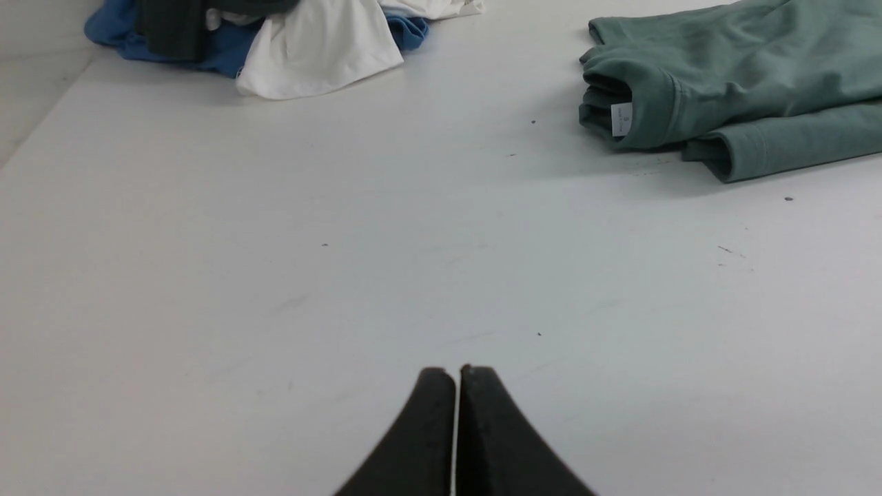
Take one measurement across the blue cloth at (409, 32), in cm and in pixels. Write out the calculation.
Physical size ≈ 3.4 cm
Edges: (391, 32), (428, 32)
Apparent size = 428 - 391 = 37 px
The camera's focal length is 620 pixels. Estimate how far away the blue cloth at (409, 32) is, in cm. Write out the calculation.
Depth = focal length * physical size / apparent size = 620 * 3.4 / 37 = 57.0 cm
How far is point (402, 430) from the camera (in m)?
0.089
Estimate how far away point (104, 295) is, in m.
0.353
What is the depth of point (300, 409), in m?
0.278
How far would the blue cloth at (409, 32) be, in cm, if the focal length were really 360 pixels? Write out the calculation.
Depth = focal length * physical size / apparent size = 360 * 3.4 / 37 = 33.1 cm
